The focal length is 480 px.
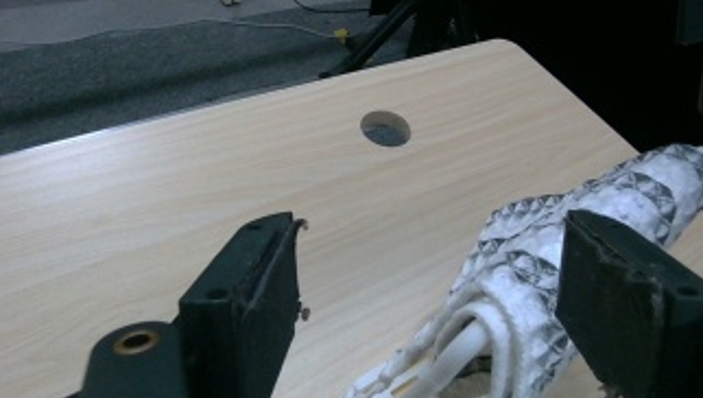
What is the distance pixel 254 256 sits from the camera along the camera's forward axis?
79 millimetres

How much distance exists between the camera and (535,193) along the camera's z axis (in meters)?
0.43

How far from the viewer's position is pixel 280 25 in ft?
5.20

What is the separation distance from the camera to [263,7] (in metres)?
1.63

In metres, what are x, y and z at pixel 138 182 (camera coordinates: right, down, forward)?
(-0.161, -0.012, 0.376)

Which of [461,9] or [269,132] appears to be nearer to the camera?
[269,132]

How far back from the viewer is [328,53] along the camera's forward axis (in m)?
1.54

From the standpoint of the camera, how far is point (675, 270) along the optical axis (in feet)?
0.22

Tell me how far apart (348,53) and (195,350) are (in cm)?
155.9

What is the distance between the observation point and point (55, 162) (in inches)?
14.79

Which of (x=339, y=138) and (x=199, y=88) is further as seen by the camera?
(x=199, y=88)

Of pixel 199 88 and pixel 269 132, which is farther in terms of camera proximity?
pixel 199 88

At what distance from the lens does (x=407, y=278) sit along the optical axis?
1.169 feet

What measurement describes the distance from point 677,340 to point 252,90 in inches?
55.03

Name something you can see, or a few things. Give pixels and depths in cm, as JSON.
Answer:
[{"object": "cloth", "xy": [540, 265], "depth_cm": 13.9}]

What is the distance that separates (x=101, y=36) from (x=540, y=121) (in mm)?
1344

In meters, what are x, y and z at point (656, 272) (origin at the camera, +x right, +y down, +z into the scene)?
(0.046, 0.011, 0.067)

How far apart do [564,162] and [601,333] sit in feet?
1.40
